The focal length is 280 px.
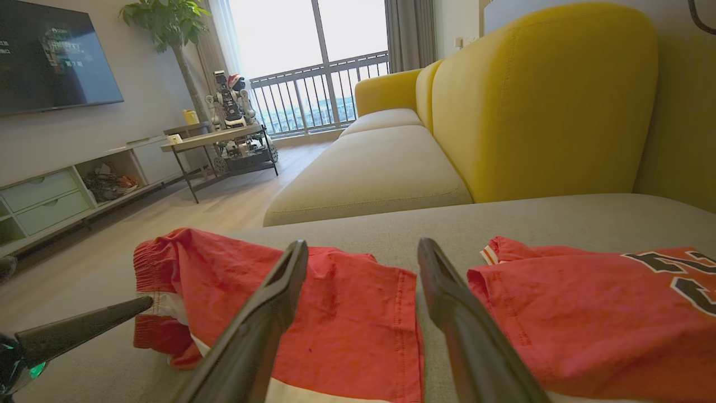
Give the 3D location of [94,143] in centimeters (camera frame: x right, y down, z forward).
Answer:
(-224.5, -69.1, 225.6)

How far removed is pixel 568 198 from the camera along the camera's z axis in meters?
0.467

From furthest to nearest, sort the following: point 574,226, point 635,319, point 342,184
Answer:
point 342,184 → point 574,226 → point 635,319

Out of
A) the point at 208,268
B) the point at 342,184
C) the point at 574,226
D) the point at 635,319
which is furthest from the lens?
the point at 342,184

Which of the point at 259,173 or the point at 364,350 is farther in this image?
the point at 259,173

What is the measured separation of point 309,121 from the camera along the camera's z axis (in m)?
4.129

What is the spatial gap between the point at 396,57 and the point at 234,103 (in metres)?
2.004

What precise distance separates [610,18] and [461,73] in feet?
1.232

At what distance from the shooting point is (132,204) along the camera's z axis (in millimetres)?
2544

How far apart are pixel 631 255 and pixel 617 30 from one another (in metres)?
0.458

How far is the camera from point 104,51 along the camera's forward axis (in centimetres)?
237.3

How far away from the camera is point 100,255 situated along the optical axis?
62.63 inches

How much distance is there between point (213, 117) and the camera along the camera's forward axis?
2.859 m

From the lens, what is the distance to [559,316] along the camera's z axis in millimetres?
202

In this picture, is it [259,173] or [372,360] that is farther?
[259,173]

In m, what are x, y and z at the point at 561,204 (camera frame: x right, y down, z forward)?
(0.331, -0.034, 0.445)

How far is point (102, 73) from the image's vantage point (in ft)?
7.572

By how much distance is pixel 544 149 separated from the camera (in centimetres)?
54.7

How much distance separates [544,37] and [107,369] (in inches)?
31.19

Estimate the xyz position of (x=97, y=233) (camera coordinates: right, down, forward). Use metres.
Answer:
(-1.901, 0.064, 1.948)

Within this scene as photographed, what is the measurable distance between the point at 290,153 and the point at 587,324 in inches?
146.13

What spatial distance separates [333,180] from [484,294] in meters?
0.616

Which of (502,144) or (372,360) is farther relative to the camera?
(502,144)
